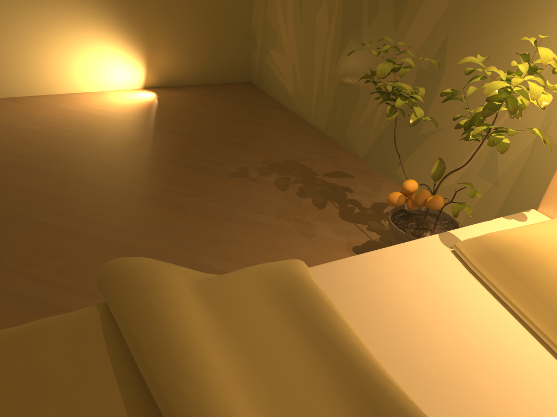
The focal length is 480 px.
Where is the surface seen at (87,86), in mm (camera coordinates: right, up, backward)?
(-1379, 885, -3479)

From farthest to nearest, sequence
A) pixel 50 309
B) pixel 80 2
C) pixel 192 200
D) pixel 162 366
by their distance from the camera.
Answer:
pixel 80 2, pixel 192 200, pixel 50 309, pixel 162 366

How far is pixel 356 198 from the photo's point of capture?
2.43m

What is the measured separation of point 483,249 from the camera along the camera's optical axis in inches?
50.9

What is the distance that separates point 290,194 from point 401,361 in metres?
1.47

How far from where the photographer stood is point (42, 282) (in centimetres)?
171

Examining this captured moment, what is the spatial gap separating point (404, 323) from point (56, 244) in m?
1.42

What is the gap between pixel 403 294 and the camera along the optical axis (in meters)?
1.21

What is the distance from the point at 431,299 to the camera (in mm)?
1199

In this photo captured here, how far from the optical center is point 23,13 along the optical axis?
3090 millimetres

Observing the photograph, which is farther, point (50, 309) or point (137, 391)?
point (50, 309)

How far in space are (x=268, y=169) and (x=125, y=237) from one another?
93 centimetres

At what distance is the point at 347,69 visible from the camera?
281 centimetres

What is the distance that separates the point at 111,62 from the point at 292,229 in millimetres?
2175

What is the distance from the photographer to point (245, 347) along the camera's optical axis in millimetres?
970

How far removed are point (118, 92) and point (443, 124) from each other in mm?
2385

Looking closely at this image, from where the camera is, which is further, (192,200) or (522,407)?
(192,200)

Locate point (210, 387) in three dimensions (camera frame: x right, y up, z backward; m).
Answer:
(-0.11, -0.30, -0.81)

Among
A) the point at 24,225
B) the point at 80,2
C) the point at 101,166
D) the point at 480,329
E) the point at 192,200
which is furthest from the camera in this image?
the point at 80,2

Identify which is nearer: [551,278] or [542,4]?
[551,278]

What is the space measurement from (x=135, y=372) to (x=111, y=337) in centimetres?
11

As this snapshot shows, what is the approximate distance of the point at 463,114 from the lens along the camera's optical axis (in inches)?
83.6

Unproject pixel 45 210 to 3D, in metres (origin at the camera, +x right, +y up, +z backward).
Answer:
(-1.02, -0.01, -2.11)
